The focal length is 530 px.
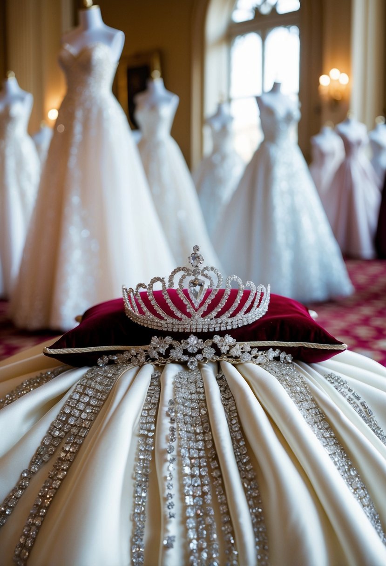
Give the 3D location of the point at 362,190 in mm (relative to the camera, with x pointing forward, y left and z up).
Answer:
(6961, -2241, 1225)

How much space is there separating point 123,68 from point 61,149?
26.3 ft

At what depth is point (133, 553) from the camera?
0.86 meters

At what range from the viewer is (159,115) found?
4.69 metres

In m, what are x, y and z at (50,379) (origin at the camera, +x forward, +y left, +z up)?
(1.29, 0.35, -0.24)

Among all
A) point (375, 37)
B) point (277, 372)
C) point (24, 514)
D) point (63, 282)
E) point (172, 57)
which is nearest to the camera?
point (24, 514)

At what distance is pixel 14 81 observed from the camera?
438 centimetres

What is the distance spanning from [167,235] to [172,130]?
6039 mm

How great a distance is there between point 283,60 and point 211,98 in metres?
1.43

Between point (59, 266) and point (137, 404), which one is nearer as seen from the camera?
point (137, 404)

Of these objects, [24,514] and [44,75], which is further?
[44,75]

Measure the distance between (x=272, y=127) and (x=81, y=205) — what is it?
5.67ft

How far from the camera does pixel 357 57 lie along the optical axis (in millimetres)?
7707

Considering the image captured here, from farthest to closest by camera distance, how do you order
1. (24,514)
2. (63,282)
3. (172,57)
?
(172,57), (63,282), (24,514)

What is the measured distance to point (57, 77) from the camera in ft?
33.0

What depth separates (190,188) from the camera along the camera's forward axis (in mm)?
4512

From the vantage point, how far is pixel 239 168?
6.23 metres

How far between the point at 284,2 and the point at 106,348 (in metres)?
9.18

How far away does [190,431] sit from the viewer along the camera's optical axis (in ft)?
3.38

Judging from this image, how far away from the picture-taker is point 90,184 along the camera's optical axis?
9.50 feet

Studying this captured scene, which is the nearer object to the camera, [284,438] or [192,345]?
[284,438]

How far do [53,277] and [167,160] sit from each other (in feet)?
6.98

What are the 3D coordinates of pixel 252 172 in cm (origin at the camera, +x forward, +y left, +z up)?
(394, -45, 83)
